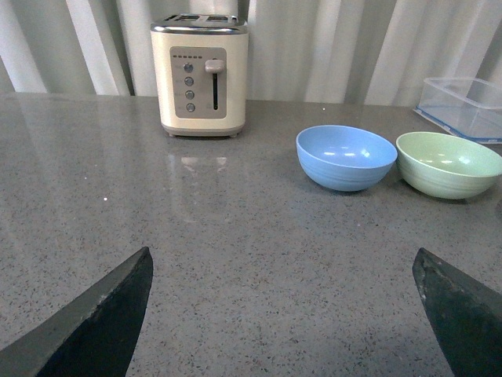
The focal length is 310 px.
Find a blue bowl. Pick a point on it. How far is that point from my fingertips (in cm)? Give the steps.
Where the fingertips would meet: pixel (278, 259), depth ≈ 10.2 cm
Blue bowl: pixel (342, 157), depth ≈ 48.7 cm
Ahead = object depth - fingertip depth = 48.7 - 10.2 = 38.5 cm
Right of the fingertips ≈ 13.4 cm
Down from the fingertips ≈ -7.7 cm
Straight-line distance = √(ahead² + right² + down²) = √(38.5² + 13.4² + (-7.7)²) = 41.5 cm
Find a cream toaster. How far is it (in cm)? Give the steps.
Position in the image: (199, 49)
Edges: (155, 74), (246, 75)
Span in the image = √((246 - 155)² + (75 - 74)²) = 91 px
True span ≈ 14.5 cm
Distance from the camera = focal length × true span / span in the image = 310 × 14.5 / 91 = 49.4 cm
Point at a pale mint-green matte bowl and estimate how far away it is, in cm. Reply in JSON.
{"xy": [452, 177], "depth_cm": 37.7}
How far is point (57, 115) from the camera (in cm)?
64.1
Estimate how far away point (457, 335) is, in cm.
8.2
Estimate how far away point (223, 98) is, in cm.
51.1
